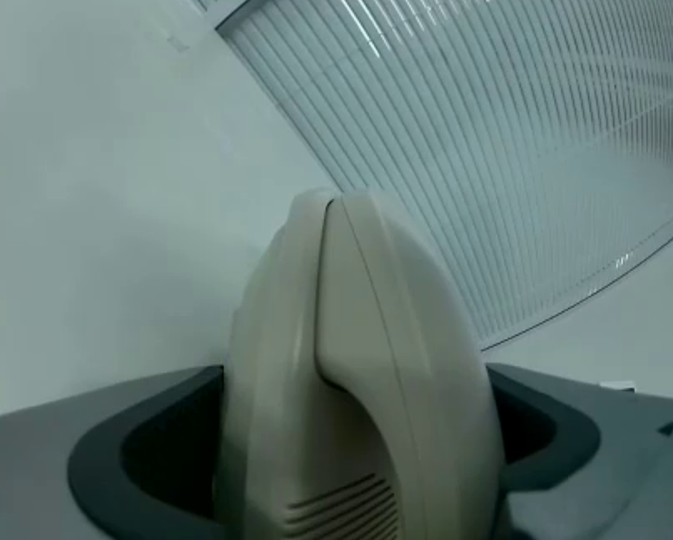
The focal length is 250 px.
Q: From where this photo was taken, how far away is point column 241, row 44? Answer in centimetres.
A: 31.4 cm
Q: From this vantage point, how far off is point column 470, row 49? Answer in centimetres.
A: 29.9 cm
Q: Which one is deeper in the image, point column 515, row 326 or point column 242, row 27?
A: point column 515, row 326
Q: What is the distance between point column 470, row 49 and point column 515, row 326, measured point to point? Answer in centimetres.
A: 81.8 cm
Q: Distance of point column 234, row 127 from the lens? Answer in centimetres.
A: 23.1 cm
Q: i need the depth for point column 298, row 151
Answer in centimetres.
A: 35.9 cm
